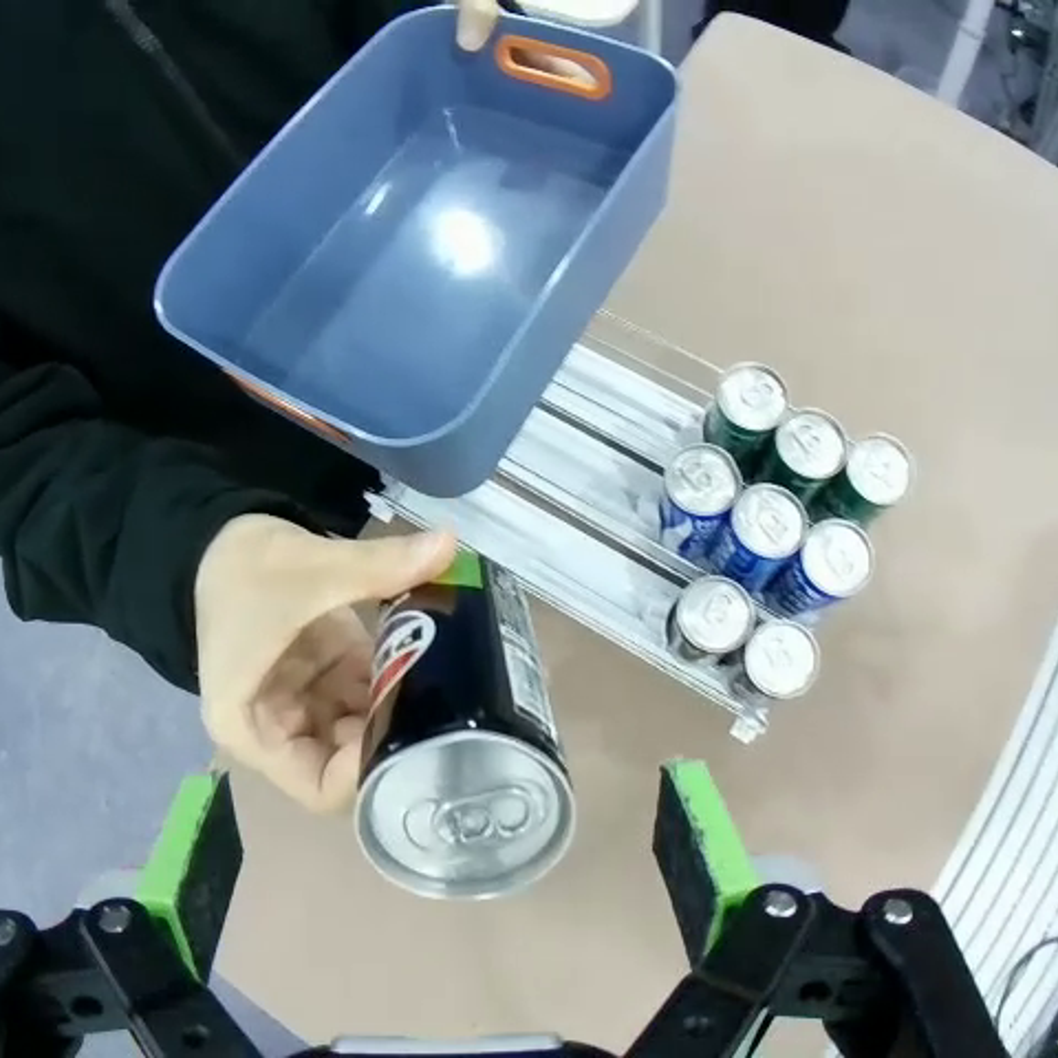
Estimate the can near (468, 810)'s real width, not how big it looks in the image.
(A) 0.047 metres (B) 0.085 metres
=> (A)
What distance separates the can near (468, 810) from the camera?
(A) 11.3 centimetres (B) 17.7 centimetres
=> (B)
